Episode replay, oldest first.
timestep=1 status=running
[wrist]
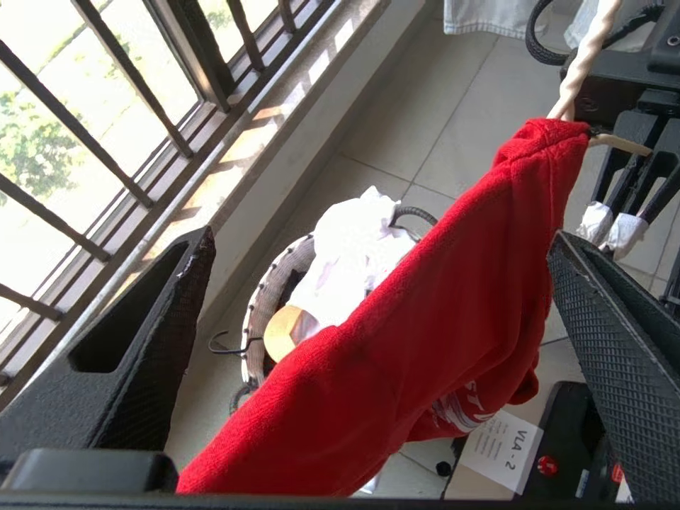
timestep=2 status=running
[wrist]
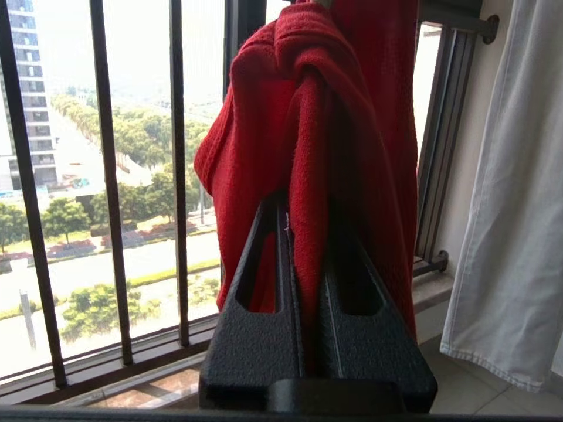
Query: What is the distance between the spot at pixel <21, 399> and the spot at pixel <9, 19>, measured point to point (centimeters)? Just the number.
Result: 65.2
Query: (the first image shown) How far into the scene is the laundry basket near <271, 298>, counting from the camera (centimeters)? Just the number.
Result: 79.2
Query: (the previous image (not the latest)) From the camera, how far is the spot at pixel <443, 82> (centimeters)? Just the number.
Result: 135.5
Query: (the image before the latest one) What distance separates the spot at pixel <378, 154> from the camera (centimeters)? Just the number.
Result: 127.3
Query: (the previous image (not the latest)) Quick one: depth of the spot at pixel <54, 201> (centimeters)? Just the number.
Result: 74.8
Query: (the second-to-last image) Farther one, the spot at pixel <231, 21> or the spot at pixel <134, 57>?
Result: spot at pixel <231, 21>
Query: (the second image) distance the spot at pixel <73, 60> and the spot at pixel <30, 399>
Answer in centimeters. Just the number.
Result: 61.6
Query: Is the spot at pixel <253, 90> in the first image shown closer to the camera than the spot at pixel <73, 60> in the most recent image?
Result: No
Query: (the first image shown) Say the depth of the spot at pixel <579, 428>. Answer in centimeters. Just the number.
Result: 69.4
